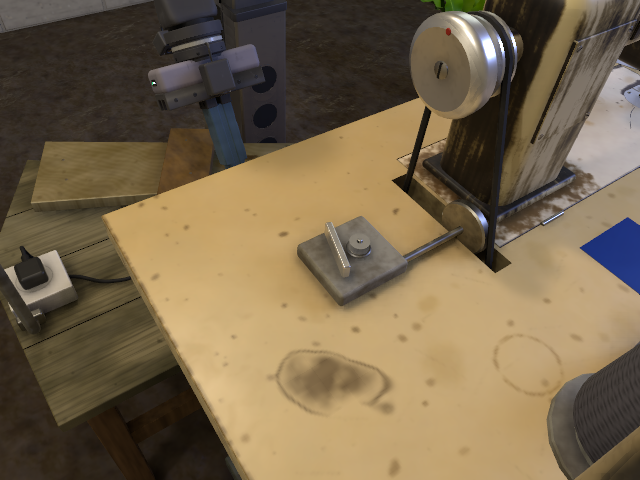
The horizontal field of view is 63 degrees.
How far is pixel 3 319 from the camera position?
1351mm

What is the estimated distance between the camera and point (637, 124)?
742 mm

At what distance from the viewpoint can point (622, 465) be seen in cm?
19.4

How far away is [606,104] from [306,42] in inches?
72.89

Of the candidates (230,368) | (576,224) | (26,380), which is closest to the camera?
(230,368)

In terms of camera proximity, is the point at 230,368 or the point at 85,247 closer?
the point at 230,368

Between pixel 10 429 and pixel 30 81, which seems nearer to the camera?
pixel 10 429

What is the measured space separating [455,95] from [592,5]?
131 millimetres

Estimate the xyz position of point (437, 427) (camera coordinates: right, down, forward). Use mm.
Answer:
(97, 154, 430)

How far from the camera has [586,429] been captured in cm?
27.5

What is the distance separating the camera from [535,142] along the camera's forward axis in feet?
1.732

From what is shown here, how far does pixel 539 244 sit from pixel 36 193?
0.801 metres

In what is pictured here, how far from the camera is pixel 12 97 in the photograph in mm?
2009

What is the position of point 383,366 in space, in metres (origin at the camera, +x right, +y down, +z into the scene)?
(0.056, 0.112, 0.465)

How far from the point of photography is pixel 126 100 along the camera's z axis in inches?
80.01

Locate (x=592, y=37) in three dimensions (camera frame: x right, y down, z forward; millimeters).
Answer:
(238, -177, 457)

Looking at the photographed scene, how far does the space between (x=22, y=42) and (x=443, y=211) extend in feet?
7.802

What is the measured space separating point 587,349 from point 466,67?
282 mm

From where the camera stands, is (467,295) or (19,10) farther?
(19,10)

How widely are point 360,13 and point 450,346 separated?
8.174 ft

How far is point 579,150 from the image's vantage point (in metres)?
0.694

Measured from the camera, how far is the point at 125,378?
2.303ft

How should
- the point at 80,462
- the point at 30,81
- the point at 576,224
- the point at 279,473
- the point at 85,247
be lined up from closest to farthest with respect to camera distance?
1. the point at 279,473
2. the point at 576,224
3. the point at 85,247
4. the point at 80,462
5. the point at 30,81
